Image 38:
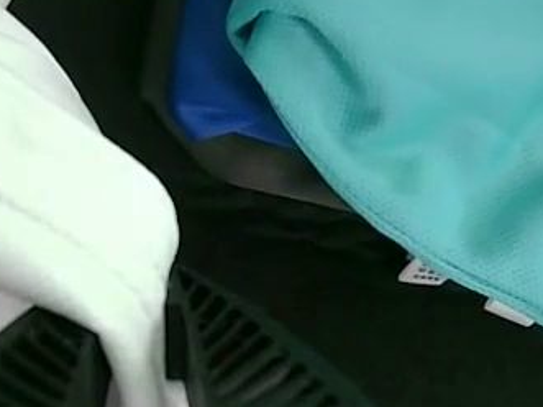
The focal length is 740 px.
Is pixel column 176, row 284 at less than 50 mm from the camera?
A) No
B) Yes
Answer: A
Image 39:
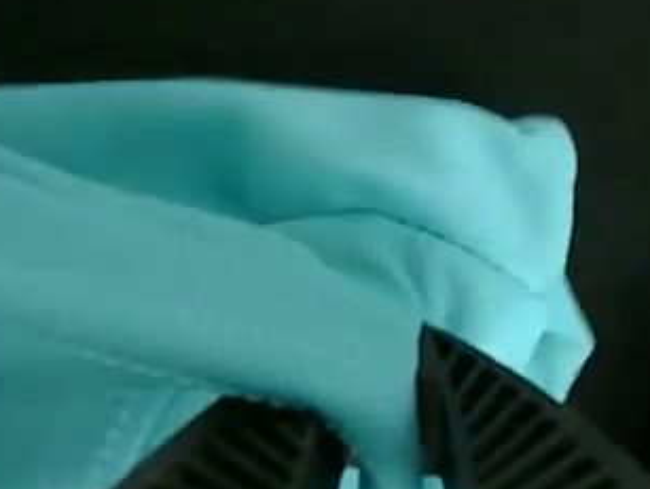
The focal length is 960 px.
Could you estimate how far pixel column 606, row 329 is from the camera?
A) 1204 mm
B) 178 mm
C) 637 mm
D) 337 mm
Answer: B
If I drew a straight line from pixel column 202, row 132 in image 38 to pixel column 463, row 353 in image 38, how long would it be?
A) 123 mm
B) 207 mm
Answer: A
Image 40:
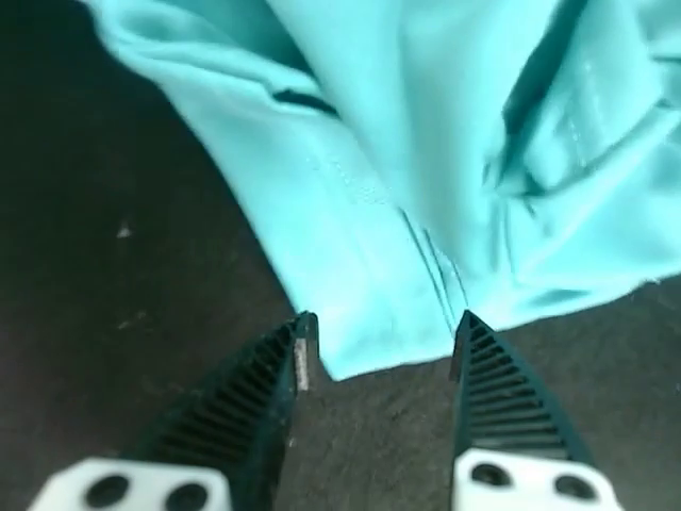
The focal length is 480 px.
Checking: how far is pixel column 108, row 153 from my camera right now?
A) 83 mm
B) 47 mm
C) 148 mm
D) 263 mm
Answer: C
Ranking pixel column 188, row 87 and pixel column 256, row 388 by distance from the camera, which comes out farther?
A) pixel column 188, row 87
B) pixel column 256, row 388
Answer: A
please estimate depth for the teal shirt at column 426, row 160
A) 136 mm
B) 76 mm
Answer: A
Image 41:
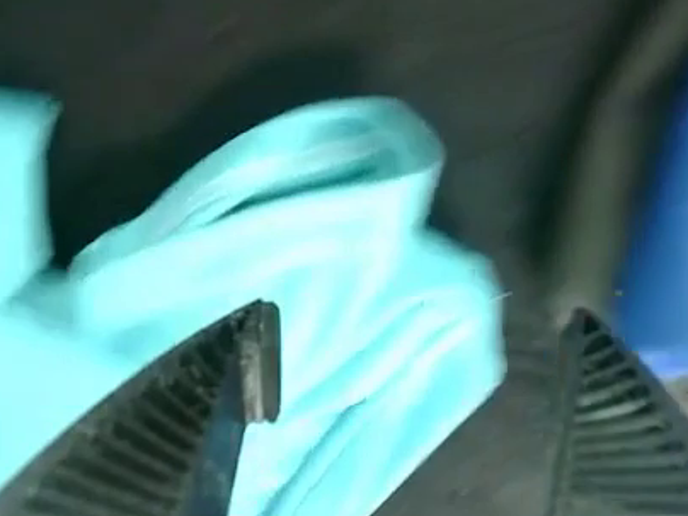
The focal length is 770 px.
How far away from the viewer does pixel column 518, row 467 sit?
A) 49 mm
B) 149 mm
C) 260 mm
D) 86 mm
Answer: C
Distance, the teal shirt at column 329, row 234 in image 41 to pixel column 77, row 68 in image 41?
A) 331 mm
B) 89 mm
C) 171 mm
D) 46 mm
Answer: B
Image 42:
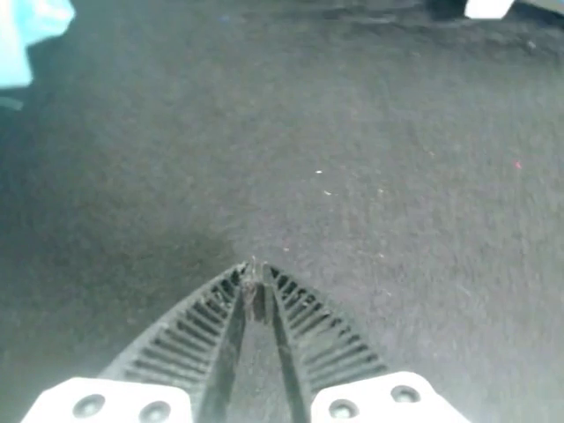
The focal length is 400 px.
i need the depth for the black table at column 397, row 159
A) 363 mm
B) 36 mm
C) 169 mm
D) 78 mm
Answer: C
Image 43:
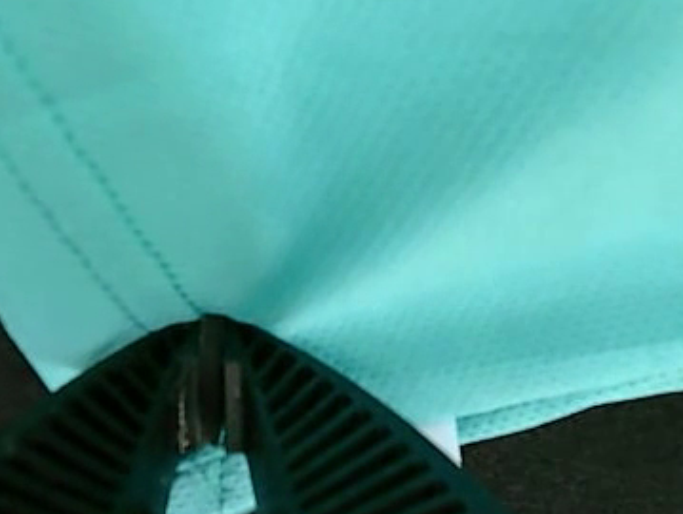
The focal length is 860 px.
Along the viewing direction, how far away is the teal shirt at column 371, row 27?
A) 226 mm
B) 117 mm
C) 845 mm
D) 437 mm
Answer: B
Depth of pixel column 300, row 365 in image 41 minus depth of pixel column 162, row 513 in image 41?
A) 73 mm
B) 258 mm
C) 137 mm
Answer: C
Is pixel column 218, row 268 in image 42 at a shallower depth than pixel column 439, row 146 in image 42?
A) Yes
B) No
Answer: A
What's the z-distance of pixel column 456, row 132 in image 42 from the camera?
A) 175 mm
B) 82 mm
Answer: A
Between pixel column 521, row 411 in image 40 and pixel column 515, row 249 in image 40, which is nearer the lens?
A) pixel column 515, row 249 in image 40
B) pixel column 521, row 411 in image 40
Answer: B
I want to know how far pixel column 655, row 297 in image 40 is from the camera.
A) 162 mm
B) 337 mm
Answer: A
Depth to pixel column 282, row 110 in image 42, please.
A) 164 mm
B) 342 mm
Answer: A
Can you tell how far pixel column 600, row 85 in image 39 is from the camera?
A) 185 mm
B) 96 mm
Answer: A
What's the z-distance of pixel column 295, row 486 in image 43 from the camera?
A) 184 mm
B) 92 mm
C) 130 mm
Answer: B
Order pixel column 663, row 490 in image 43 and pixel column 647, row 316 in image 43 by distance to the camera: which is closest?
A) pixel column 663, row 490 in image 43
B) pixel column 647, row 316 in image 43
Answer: B
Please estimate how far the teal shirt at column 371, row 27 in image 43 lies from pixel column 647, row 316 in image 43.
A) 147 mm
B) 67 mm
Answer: B
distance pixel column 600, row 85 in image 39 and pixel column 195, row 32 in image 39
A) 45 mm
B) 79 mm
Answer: B
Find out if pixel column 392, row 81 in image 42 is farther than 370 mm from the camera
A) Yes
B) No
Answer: B
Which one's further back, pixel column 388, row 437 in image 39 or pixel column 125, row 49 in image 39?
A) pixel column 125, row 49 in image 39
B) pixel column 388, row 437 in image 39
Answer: A
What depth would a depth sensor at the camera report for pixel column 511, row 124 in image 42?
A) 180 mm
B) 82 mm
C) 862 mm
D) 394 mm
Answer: A
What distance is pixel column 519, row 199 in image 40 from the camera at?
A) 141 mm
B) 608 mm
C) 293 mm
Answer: A
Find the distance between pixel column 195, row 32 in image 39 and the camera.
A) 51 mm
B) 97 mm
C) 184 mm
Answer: C
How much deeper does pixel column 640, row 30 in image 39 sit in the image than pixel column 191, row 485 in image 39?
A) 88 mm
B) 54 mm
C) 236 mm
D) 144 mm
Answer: A
